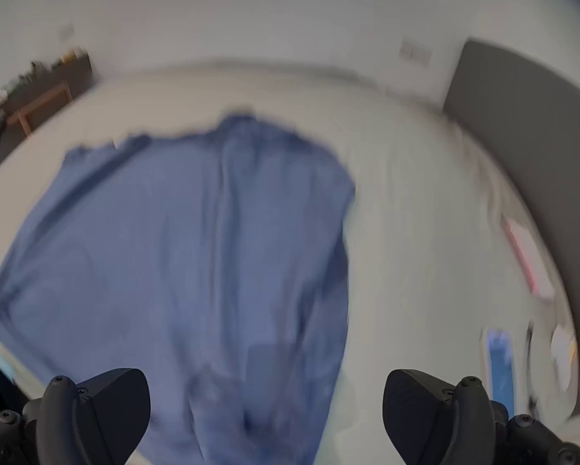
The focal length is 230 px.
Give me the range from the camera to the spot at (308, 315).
Around 239mm
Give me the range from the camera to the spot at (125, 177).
Around 351mm
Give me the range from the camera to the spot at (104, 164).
Around 369mm
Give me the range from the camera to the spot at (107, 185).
Around 337mm
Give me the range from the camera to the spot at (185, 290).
Around 243mm
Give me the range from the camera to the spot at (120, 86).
Around 812mm
